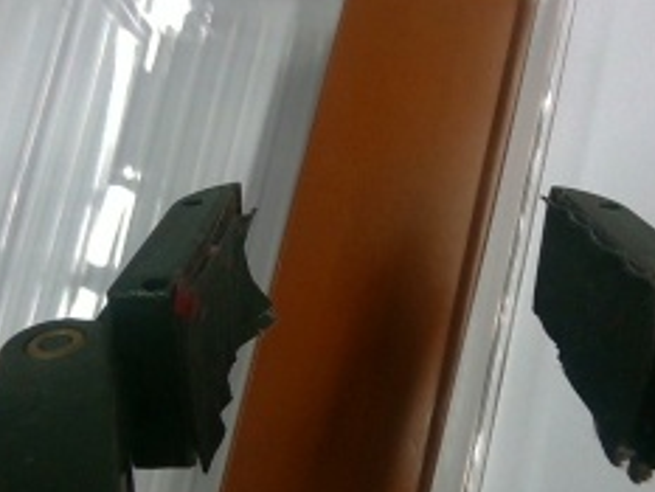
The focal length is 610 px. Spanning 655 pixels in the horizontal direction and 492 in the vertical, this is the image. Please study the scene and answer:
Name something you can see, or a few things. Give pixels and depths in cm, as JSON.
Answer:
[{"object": "orange box", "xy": [375, 299], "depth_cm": 14.6}, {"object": "brown box", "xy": [389, 243], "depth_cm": 14.6}]

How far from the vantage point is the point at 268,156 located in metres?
0.21

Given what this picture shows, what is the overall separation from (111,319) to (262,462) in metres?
0.08

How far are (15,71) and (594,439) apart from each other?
23.6cm

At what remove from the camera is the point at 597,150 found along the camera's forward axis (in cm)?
21.0

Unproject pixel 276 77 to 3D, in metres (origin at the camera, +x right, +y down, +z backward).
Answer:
(-0.018, -0.060, -0.213)

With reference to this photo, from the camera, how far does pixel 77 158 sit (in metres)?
0.21

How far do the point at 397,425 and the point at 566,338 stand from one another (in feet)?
0.20

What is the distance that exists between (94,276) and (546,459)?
163mm

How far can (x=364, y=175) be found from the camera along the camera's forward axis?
0.487 feet

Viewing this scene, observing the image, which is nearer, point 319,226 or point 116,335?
point 116,335

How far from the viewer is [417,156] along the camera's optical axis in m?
0.15

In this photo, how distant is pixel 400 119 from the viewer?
0.15 m

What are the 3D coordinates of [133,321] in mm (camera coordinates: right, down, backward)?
(-23, 9, -75)

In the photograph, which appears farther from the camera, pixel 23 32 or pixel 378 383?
pixel 23 32

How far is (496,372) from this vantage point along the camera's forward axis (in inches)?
8.08

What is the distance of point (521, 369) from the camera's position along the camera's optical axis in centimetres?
20.5

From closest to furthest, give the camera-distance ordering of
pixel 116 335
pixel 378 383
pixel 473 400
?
pixel 116 335 < pixel 378 383 < pixel 473 400
